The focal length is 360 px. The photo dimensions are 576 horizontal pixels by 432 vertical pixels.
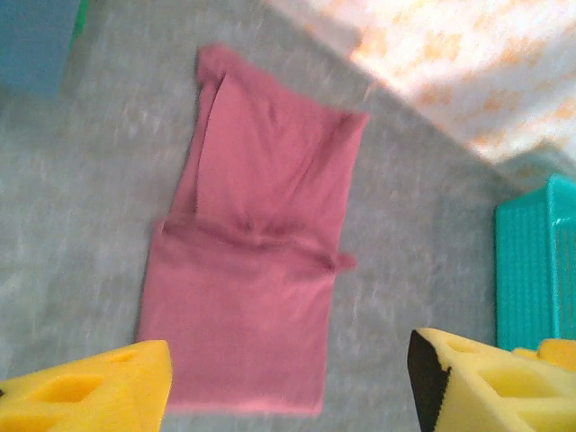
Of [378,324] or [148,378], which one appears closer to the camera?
[148,378]

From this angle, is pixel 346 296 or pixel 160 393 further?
pixel 346 296

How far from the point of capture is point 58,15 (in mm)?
251

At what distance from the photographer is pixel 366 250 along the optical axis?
1.577 ft

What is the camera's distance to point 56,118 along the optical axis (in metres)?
0.313

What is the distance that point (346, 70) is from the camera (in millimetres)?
501

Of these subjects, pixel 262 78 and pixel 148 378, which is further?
pixel 262 78

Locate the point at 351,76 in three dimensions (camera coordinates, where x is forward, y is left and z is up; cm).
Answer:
(50.4, -9.7, 20.1)

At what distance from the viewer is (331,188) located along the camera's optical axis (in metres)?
0.434

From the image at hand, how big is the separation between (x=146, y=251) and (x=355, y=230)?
26.7 cm

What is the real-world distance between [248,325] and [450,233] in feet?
1.251

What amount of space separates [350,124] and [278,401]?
1.110ft

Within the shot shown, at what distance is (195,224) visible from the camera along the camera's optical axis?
34.0 cm

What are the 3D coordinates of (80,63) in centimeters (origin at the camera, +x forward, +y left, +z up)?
(32.8, 19.0, 14.3)

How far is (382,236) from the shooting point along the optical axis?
50.0 centimetres

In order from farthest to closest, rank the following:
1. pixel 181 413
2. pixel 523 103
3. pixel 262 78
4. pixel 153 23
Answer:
pixel 523 103 > pixel 262 78 > pixel 153 23 > pixel 181 413

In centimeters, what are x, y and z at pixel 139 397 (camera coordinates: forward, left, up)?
(7.3, 3.0, -3.7)

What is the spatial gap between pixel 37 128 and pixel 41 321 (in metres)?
0.165

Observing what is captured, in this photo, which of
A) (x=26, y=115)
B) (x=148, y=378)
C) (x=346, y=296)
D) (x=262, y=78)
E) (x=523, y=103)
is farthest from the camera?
(x=523, y=103)

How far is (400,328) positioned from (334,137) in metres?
0.281

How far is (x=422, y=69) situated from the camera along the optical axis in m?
0.501

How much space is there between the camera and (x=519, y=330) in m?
0.562

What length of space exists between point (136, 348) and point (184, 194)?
0.288 metres
